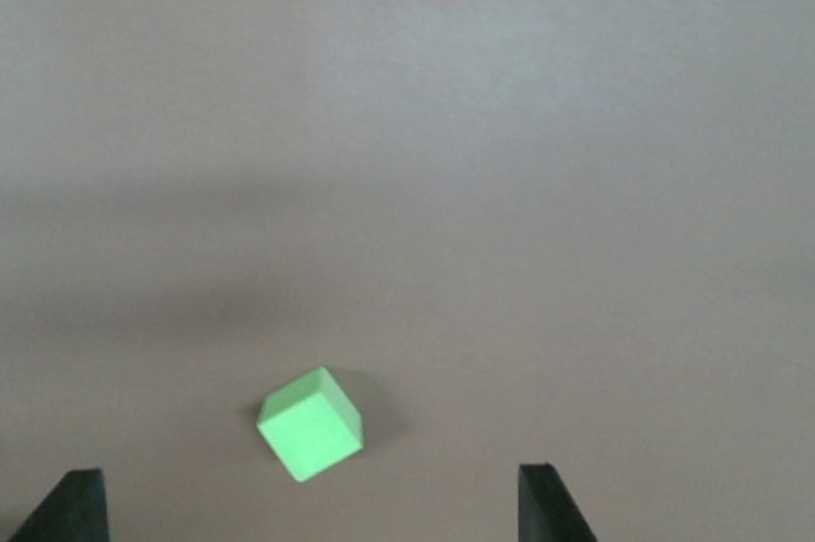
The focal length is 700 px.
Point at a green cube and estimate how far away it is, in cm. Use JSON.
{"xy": [311, 425], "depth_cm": 55.4}
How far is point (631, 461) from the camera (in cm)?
62.6
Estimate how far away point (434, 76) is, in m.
0.57
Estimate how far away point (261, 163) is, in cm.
58.2
